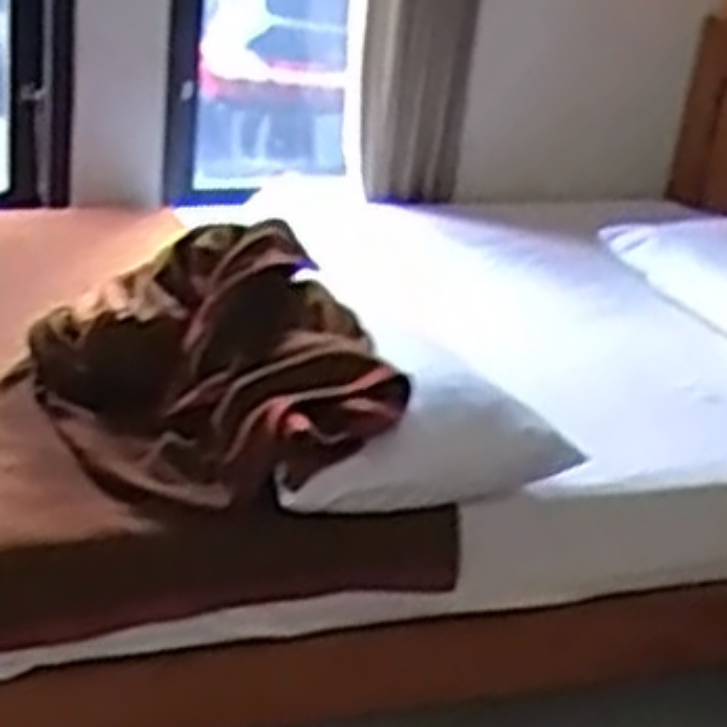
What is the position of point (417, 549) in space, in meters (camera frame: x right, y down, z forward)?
(0.068, 0.237, 1.898)

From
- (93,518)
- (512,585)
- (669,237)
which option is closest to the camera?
(93,518)

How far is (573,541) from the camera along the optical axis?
200.9 cm

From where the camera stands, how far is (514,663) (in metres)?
2.080

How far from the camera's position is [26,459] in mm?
1923

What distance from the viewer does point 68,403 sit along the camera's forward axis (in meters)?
1.992

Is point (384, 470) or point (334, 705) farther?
point (334, 705)

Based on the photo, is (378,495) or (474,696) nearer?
(378,495)

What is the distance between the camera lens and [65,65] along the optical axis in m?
2.874

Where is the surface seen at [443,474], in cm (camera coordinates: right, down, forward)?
(9.7, 13.8, 185.4)

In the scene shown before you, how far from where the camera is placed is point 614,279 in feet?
9.169

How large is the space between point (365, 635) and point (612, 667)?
40.5 centimetres

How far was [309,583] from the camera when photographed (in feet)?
6.070

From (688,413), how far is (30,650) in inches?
43.05

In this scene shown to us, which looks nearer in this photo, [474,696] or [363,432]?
[363,432]

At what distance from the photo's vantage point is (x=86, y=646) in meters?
1.770

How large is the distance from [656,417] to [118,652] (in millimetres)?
932

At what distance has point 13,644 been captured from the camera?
1.729m

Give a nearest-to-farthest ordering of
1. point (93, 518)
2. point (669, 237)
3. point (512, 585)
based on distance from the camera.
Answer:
point (93, 518)
point (512, 585)
point (669, 237)

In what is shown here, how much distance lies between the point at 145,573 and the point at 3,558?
0.171 meters

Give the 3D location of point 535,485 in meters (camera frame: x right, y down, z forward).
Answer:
(0.217, 0.155, 1.921)

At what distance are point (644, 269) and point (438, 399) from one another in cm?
107.7

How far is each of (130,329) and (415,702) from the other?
648 mm
